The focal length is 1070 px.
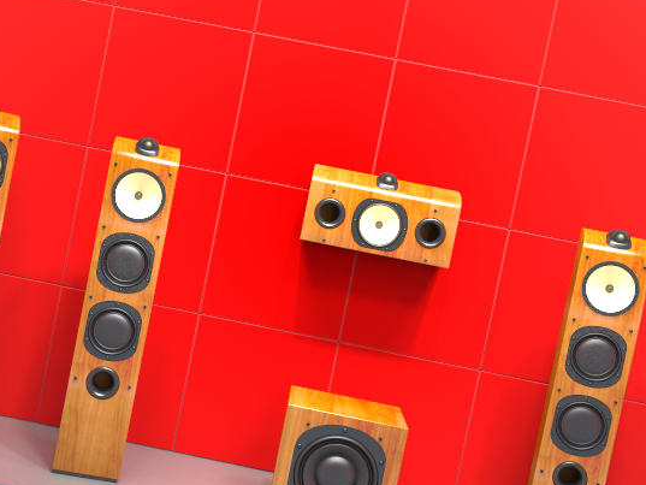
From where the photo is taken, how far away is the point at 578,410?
10.5 ft

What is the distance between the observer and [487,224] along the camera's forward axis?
12.2ft

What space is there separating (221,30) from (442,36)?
761 mm

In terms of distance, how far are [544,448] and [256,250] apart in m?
1.18

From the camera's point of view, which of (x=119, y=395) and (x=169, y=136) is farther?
(x=169, y=136)

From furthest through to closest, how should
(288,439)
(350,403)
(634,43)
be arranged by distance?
1. (634,43)
2. (350,403)
3. (288,439)

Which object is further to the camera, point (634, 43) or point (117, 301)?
point (634, 43)

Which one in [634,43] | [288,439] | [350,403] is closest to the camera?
[288,439]

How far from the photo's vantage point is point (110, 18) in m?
3.71

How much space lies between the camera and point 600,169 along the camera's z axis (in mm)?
3721

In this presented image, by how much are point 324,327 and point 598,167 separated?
109 centimetres

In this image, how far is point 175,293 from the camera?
3.73 m

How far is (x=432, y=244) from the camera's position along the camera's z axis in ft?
11.5

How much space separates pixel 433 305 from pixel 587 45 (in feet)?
3.38

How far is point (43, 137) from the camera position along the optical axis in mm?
3719

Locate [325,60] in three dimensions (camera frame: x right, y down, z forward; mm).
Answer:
(7, -629, 3711)

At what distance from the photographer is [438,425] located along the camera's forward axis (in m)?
3.74

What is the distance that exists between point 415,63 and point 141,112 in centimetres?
97

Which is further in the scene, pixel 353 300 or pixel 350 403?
pixel 353 300

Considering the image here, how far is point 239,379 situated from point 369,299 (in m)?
0.54

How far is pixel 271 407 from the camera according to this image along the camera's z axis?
3.74 meters

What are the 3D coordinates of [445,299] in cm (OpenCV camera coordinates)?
(42, 20, 373)

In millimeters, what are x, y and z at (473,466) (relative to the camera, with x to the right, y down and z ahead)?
(523, 781, 3745)
